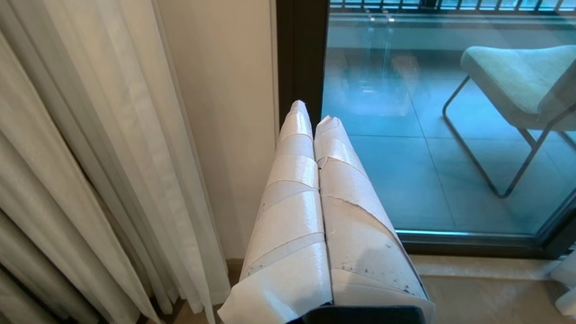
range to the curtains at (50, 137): 563mm
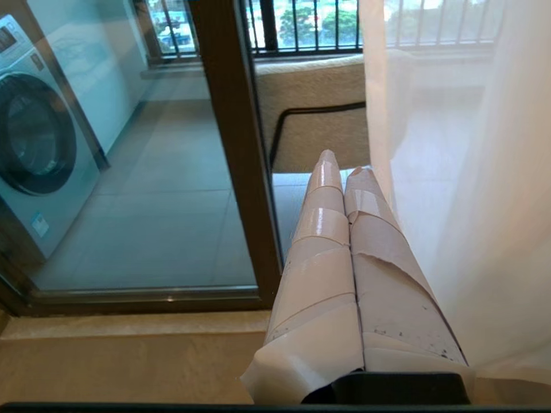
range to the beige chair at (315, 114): 1194mm
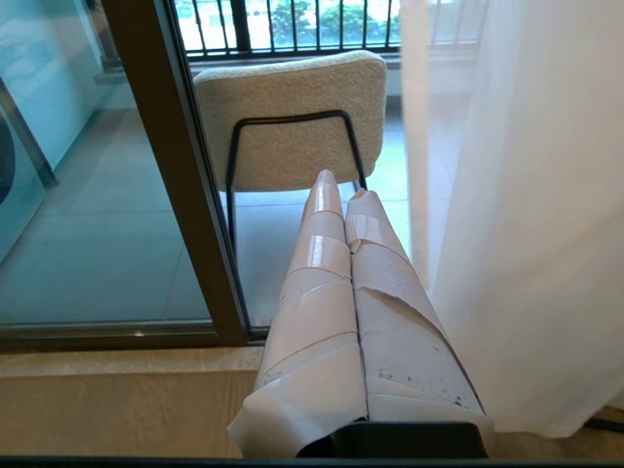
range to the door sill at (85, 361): 1339mm
